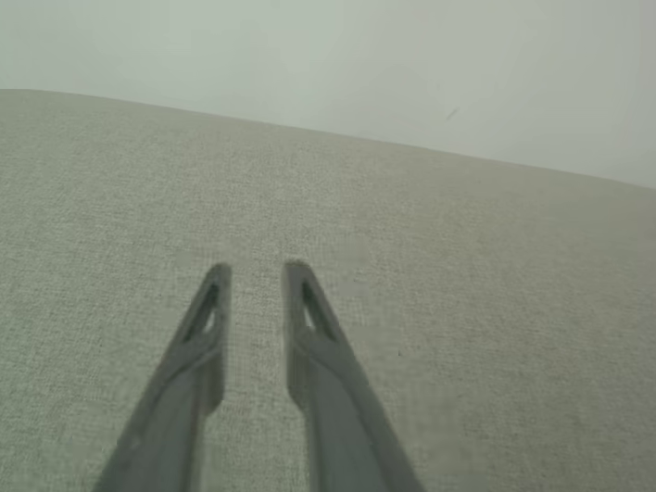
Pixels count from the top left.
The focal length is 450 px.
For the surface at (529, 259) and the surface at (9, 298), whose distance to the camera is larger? The surface at (529, 259)
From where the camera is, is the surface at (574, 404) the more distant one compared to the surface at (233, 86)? No
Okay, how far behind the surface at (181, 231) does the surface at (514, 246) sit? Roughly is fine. Around 3 in
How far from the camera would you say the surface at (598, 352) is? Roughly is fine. Around 10 in
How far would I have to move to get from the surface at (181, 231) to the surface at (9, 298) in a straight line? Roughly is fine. Around 4 in
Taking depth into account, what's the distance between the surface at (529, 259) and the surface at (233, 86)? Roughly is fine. Around 18 in
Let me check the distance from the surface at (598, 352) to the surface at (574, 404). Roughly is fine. Around 2 in
